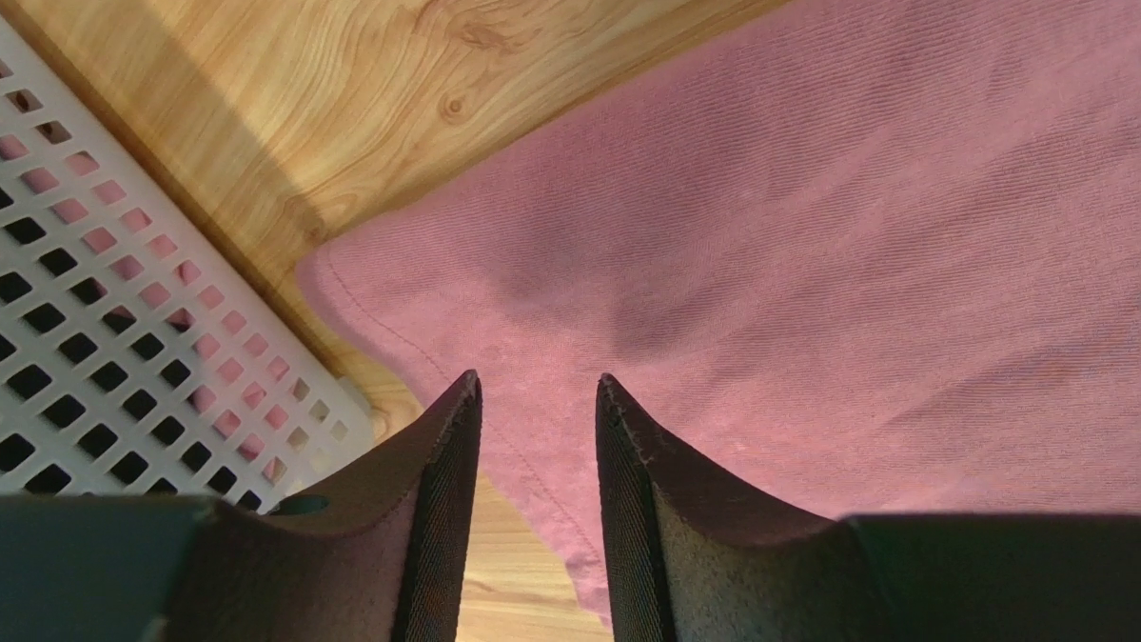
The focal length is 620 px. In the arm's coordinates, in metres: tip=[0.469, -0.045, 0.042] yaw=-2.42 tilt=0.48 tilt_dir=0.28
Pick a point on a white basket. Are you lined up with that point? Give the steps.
White basket: pixel (124, 378)
Going straight down, the gripper lands at: (573, 330)
Gap right in the picture ≈ -0.105 m
Gap up in the picture ≈ -0.010 m
Picture right, in the arm's axes = (cos(yaw), sin(yaw)) = (cos(-2.42), sin(-2.42)) = (-0.751, -0.661)
Picture up, in the arm's axes = (-sin(yaw), cos(yaw)) = (0.661, -0.751)
Move = gap right × picture right + gap up × picture up = -0.105 × (-0.751, -0.661) + (-0.010) × (0.661, -0.751) = (0.072, 0.077) m
Goal = tip + move = (0.469, -0.045) + (0.072, 0.077) = (0.541, 0.032) m
Length of the move = √(0.072² + 0.077²) = 0.105 m
Lined up (within 0.02 m)? 0.105 ≥ 0.02, so no
